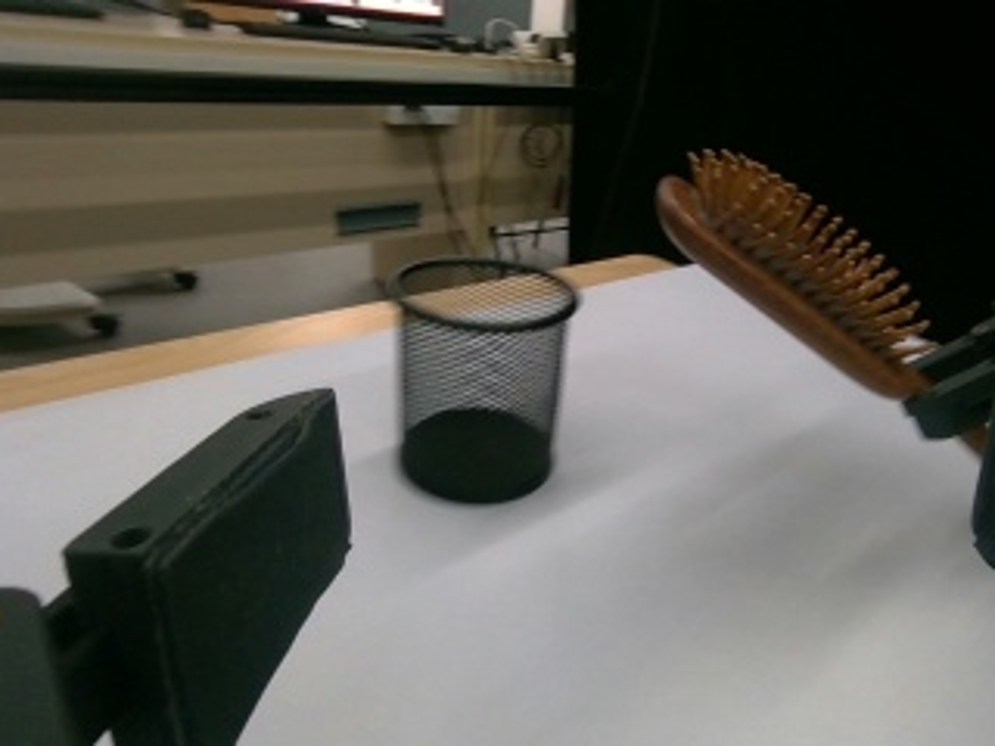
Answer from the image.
Q1. The wooden hairbrush should sit in the middle of the final image. Adding canvas is not allowed, only trimming: which side, left or right?
[A] right
[B] left
A1. B

Q2. Someone named the side of the wooden hairbrush that the cup is on and got it wrong. Which side did they name, left or right?
[A] left
[B] right
A2. B

